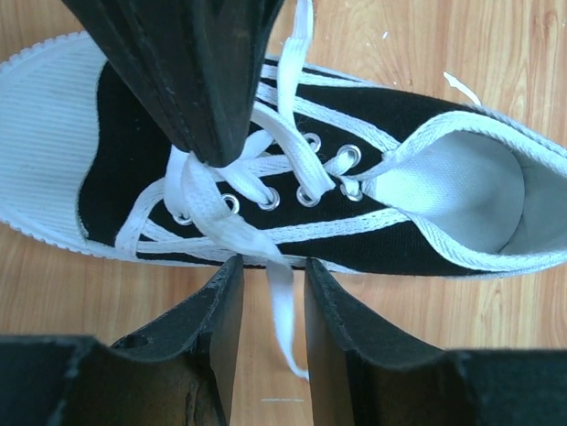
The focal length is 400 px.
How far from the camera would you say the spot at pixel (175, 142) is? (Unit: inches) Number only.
3.2
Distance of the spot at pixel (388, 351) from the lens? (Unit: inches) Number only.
2.7
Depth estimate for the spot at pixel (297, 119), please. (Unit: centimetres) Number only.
14.6
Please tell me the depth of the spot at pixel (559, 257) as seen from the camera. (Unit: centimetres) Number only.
13.9
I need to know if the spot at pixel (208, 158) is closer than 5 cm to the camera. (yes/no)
no
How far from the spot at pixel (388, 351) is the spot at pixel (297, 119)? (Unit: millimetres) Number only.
98
